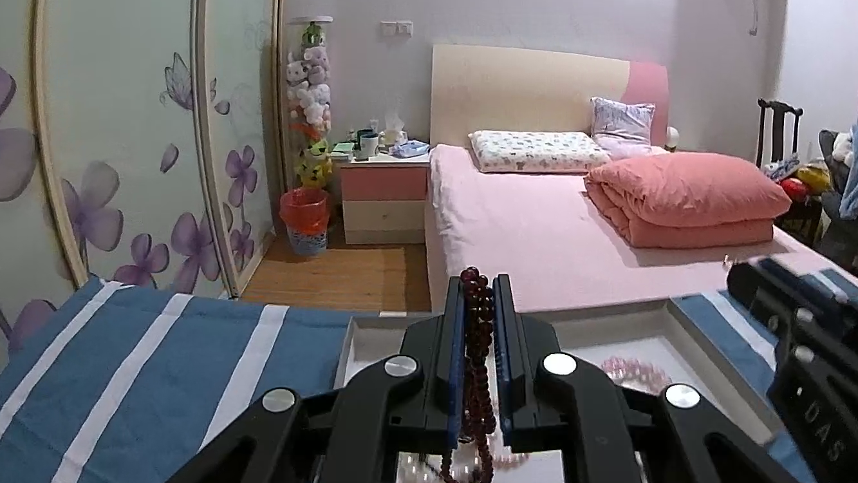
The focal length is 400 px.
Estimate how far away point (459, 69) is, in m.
2.08
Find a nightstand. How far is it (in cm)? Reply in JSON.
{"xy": [382, 190], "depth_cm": 192.4}
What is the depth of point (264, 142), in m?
1.84
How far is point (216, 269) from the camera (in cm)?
133.1
